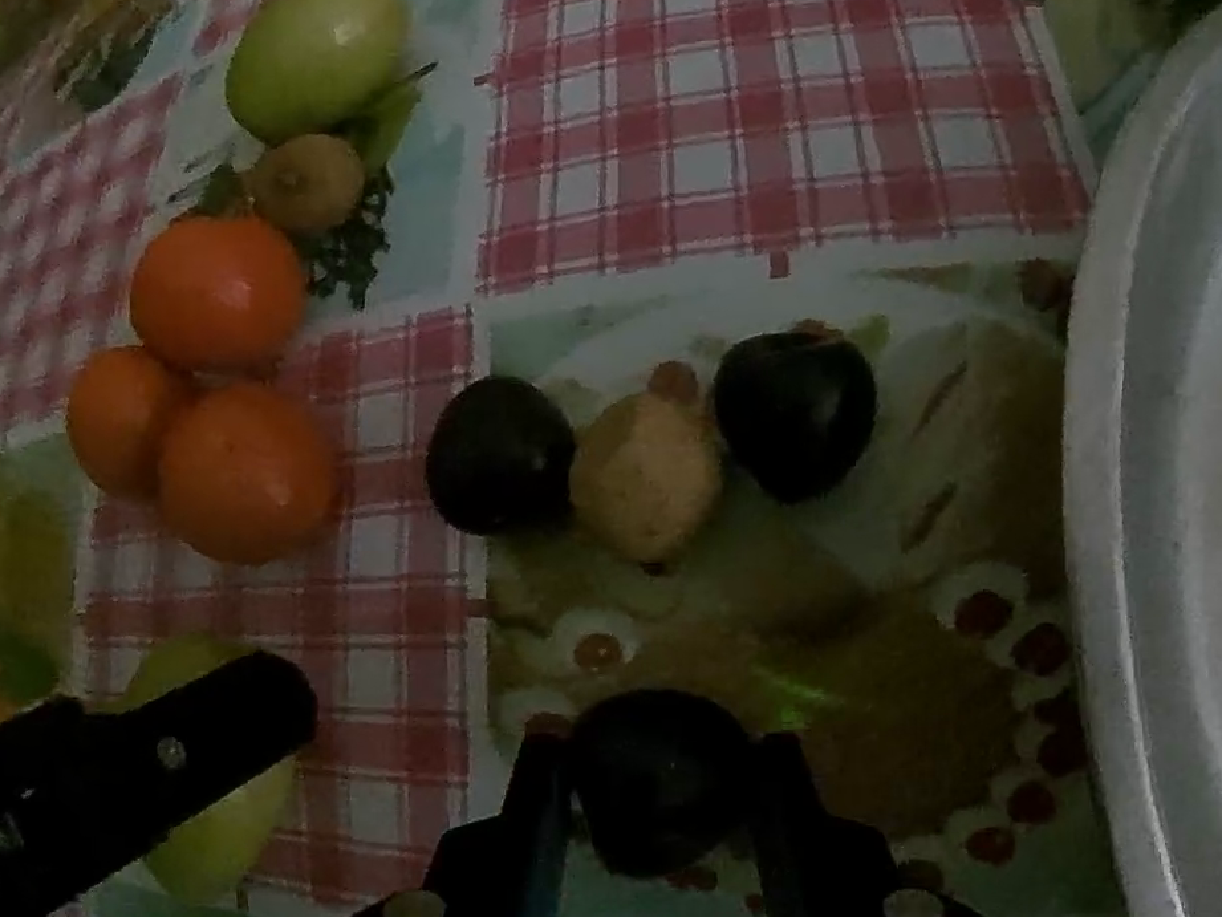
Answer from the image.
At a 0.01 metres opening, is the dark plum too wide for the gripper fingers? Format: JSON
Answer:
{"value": true}
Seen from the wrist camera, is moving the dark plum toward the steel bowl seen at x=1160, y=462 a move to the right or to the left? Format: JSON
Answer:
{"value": "right"}
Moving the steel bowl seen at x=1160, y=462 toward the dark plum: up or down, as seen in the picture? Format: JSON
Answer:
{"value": "down"}
